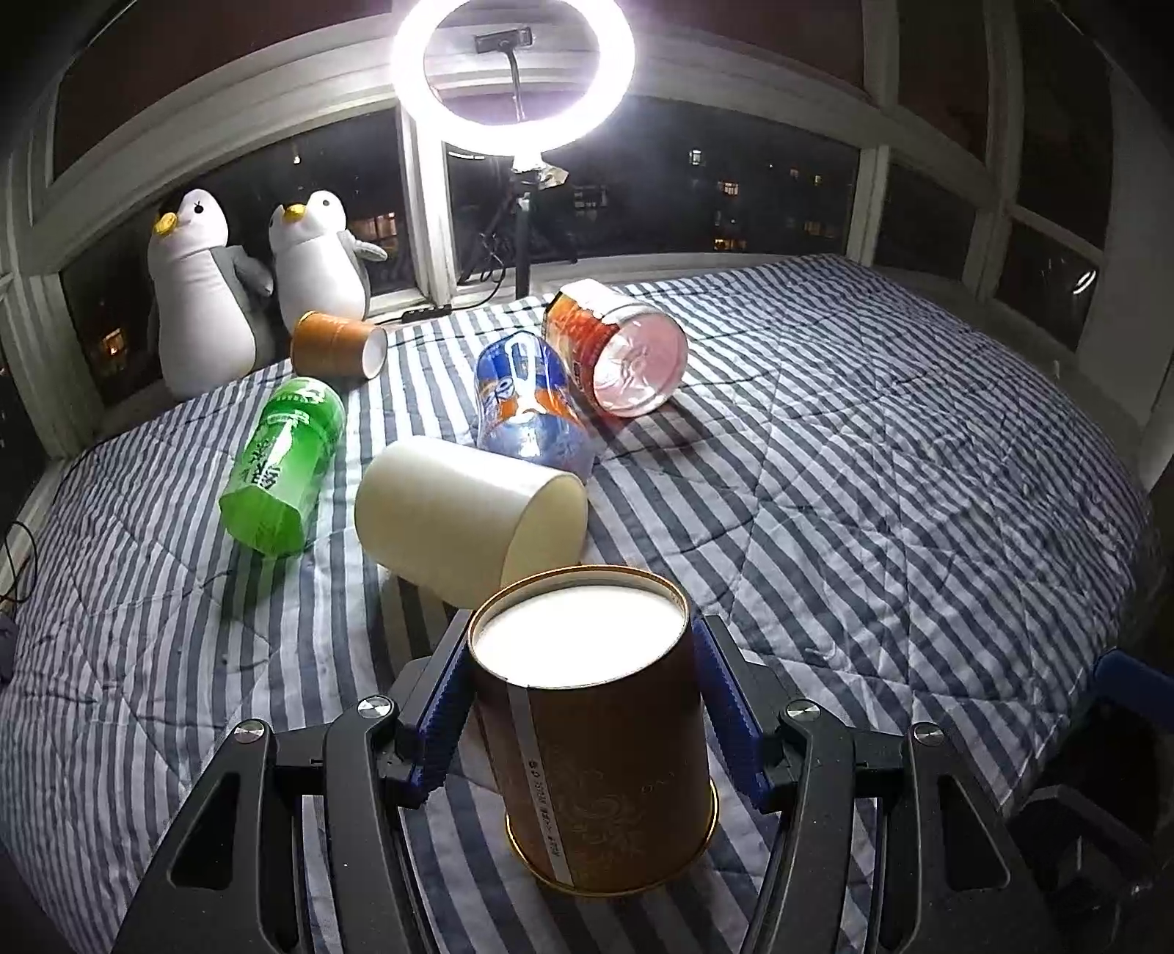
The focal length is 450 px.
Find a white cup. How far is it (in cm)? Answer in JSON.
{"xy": [462, 521], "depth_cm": 16.9}
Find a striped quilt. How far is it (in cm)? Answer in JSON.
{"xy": [902, 521], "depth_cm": 24.9}
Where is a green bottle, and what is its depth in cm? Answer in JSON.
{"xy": [275, 481], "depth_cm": 21.3}
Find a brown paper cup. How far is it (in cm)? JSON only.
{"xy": [328, 346], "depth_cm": 35.7}
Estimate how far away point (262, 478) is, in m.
0.206
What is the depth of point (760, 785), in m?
0.060
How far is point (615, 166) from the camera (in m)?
0.564
